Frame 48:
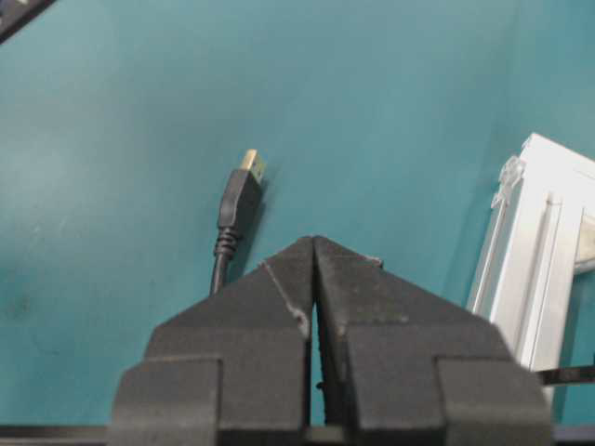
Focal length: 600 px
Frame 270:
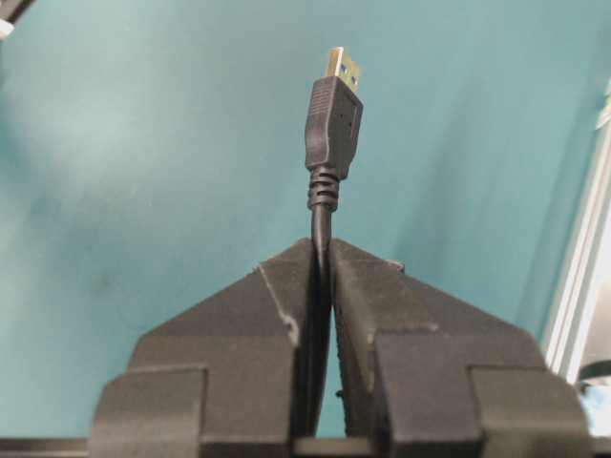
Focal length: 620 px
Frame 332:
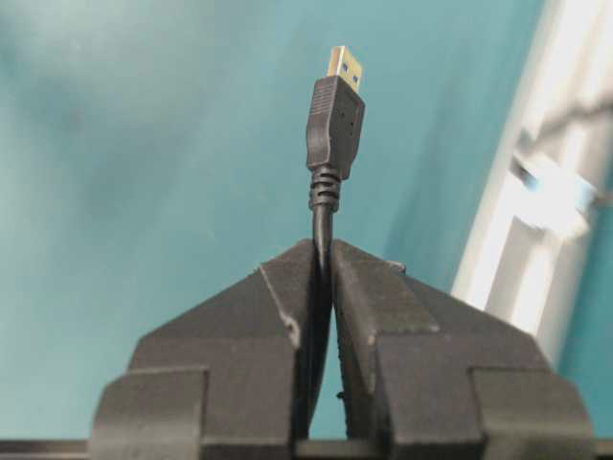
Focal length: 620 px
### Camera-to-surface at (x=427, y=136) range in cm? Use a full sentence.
The camera's distance to the surface at (x=427, y=136) comes out to 23.5 cm.

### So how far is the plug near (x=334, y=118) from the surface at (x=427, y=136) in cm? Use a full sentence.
The surface at (x=427, y=136) lies at a distance from the plug near (x=334, y=118) of about 9.5 cm.

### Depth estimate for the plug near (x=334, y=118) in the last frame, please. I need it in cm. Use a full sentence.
The depth of the plug near (x=334, y=118) in the last frame is 14.9 cm.

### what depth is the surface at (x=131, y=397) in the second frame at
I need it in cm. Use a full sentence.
Relative to the camera, the surface at (x=131, y=397) in the second frame sits at a depth of 7.9 cm.

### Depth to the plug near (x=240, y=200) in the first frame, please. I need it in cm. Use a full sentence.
The plug near (x=240, y=200) in the first frame appears at a camera distance of 23.4 cm.

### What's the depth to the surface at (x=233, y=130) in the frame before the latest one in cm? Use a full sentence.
The distance from the camera to the surface at (x=233, y=130) in the frame before the latest one is 23.5 cm.

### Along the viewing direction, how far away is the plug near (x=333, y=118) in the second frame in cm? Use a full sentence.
The range from the camera to the plug near (x=333, y=118) in the second frame is 14.9 cm.

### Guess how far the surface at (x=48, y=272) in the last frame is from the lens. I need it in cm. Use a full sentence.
Relative to the camera, the surface at (x=48, y=272) in the last frame sits at a depth of 20.8 cm.

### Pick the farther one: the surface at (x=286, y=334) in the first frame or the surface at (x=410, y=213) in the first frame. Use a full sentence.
Of the surface at (x=286, y=334) in the first frame and the surface at (x=410, y=213) in the first frame, the more remote from the camera is the surface at (x=410, y=213) in the first frame.

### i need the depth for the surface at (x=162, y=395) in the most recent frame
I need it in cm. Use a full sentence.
The surface at (x=162, y=395) in the most recent frame lies at roughly 7.9 cm from the camera.

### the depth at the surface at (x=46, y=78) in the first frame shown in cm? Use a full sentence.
Seen from the camera, the surface at (x=46, y=78) in the first frame shown lies at a depth of 26.2 cm.

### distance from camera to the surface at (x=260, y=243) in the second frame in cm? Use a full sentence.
In camera coordinates, the surface at (x=260, y=243) in the second frame has a depth of 22.2 cm.

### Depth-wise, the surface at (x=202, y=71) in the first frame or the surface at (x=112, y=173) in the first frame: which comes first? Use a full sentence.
The surface at (x=202, y=71) in the first frame and the surface at (x=112, y=173) in the first frame differ in depth, and the closer of them is the surface at (x=112, y=173) in the first frame.

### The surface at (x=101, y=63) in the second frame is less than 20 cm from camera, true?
No

